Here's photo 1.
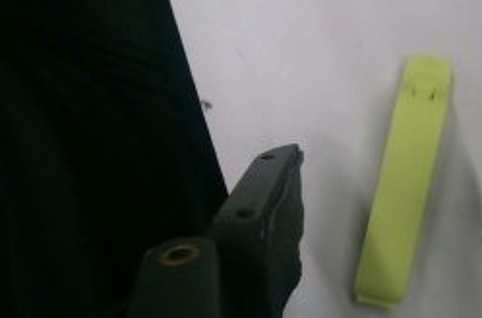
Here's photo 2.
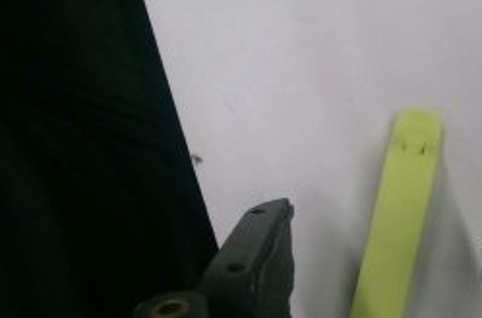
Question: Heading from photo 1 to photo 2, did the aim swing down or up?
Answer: up

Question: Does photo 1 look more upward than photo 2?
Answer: no

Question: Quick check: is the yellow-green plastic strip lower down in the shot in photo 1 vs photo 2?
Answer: no

